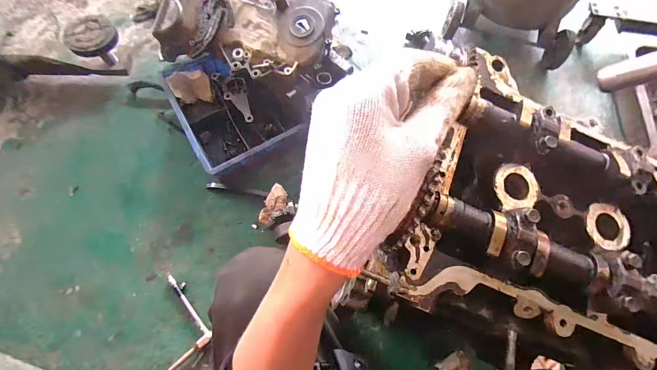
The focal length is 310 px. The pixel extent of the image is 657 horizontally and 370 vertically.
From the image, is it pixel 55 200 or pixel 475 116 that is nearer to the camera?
pixel 475 116

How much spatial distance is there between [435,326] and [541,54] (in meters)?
0.95

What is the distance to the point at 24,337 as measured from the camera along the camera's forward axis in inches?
27.77

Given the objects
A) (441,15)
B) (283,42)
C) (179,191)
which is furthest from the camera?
(441,15)

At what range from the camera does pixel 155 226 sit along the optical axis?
80.0cm

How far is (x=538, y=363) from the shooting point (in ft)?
1.74

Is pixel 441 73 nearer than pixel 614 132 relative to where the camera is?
Yes

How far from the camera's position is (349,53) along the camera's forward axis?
1021mm

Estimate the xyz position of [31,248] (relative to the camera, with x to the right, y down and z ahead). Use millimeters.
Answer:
(-838, 179, 873)

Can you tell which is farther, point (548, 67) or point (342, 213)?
point (548, 67)

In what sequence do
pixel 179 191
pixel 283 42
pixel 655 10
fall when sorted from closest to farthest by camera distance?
1. pixel 283 42
2. pixel 179 191
3. pixel 655 10

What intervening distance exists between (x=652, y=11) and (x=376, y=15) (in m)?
1.22

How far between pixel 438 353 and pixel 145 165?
3.021 feet

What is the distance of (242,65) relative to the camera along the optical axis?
0.75 meters

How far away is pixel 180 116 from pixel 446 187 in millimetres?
724

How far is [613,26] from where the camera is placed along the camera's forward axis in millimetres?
1091

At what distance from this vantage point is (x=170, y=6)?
0.76 metres

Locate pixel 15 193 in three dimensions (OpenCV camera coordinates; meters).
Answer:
(-0.884, 0.024, 0.877)

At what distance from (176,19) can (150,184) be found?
430mm

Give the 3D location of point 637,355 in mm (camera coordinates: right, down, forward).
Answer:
(245, 135, 237)

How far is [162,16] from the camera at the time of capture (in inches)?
29.42

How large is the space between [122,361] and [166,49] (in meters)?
0.74

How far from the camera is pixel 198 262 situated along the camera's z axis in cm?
77.7
